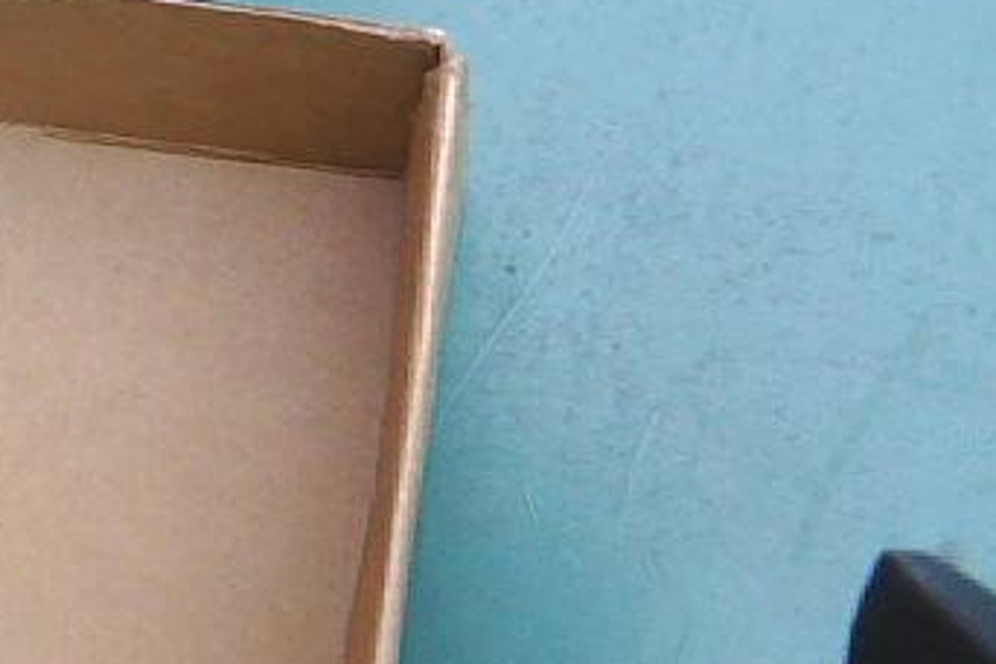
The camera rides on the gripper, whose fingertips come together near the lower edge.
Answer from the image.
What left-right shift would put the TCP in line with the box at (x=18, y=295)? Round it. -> 7 cm to the left
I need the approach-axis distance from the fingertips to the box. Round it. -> 23 cm
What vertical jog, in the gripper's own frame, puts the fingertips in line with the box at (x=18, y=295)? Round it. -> 6 cm down
